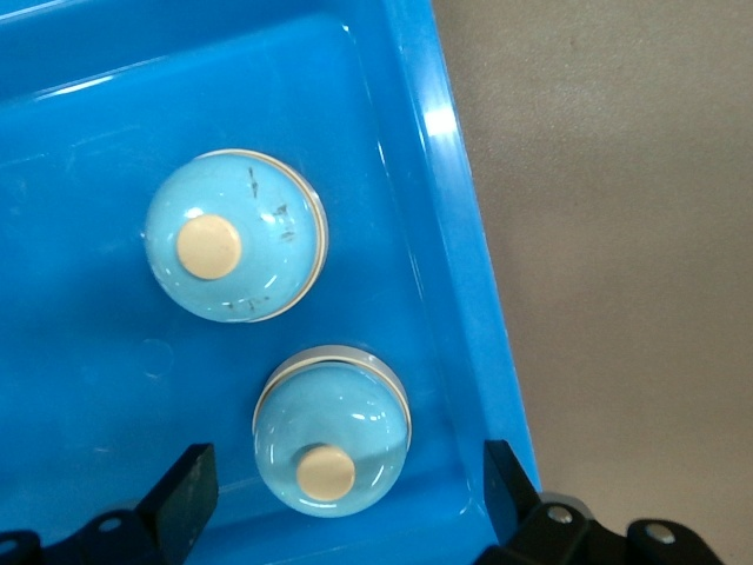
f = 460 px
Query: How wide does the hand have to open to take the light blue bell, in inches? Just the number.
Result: 2.2
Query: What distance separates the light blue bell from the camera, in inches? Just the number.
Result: 6.3
